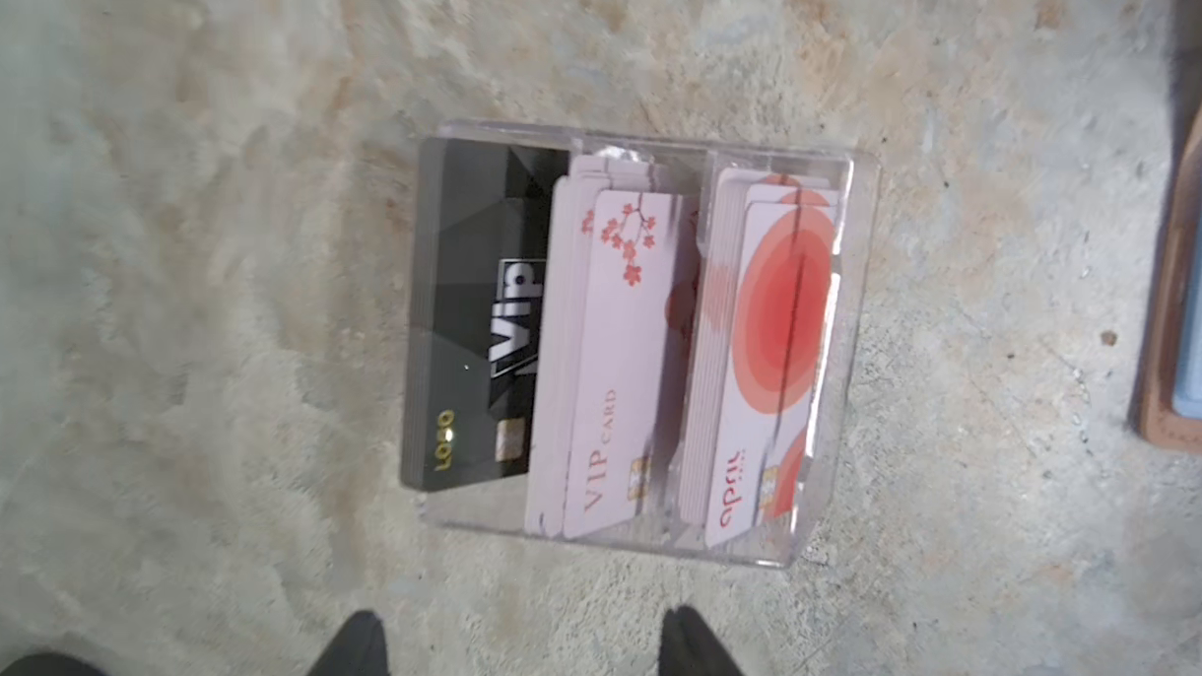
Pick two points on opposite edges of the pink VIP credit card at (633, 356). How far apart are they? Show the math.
Real span: about 8.3 cm
Opposite edges: (623, 521), (643, 193)
Apparent span = sqrt((643 - 623)^2 + (521 - 193)^2) = 329 px
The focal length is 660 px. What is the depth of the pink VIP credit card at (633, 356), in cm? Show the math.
Distance from the camera = focal length * real span / apparent span = 660 * 8.3 / 329 = 16.7 cm
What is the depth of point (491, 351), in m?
0.169
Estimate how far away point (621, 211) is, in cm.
15.8
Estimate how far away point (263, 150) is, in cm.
24.0
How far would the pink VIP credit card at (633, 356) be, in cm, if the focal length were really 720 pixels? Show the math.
Distance from the camera = focal length * real span / apparent span = 720 * 8.3 / 329 = 18.2 cm
